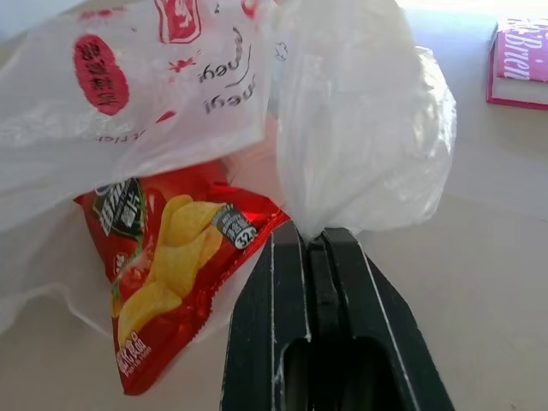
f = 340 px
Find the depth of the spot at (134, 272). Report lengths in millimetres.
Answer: 206 millimetres
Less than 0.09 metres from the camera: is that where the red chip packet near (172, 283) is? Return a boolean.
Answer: False
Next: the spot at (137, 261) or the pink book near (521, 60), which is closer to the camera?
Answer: The spot at (137, 261)
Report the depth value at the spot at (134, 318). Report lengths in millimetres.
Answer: 187 millimetres
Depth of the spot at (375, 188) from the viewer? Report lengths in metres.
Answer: 0.093 metres
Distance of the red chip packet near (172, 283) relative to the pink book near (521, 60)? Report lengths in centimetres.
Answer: 42.8 centimetres
